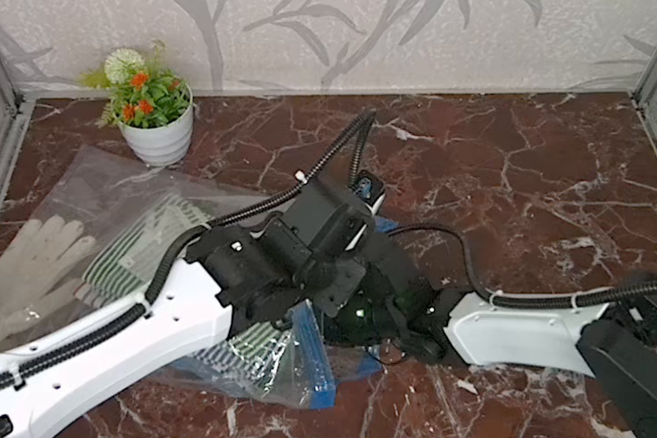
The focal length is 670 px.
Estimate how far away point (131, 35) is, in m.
1.171
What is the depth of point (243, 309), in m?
0.530
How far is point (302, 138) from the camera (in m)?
1.173
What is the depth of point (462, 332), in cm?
65.0
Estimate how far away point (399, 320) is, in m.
0.724
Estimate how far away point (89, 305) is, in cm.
93.2
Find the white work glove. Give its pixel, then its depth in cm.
(43, 251), 101.6 cm
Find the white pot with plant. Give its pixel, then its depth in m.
(151, 105), 1.006 m
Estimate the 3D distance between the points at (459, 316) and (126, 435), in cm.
46.8
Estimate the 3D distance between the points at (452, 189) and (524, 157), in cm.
15.4
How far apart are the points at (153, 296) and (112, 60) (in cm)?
64.6
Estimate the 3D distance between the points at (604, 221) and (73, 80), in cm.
95.4
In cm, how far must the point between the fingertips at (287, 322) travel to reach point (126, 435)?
24.8
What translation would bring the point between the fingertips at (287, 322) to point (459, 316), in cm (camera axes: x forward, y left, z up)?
-22.5, -17.6, 6.3
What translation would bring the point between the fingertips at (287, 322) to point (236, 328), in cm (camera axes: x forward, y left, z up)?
-34.7, 3.4, 8.3
